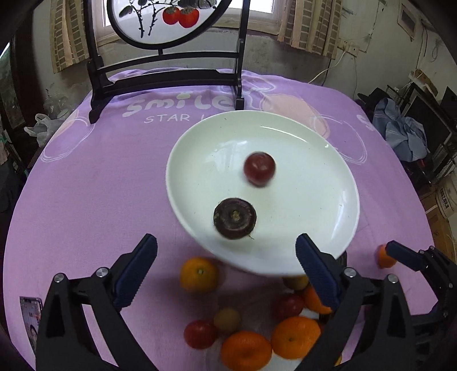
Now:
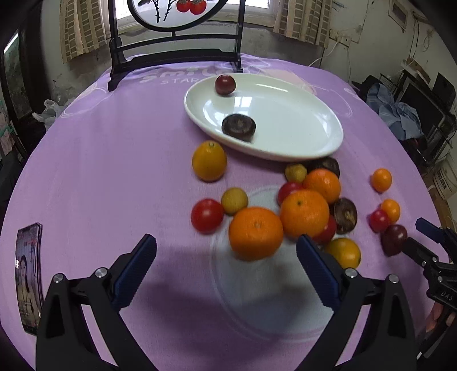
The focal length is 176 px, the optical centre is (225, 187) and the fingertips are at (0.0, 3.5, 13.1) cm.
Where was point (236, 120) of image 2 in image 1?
[231, 212]
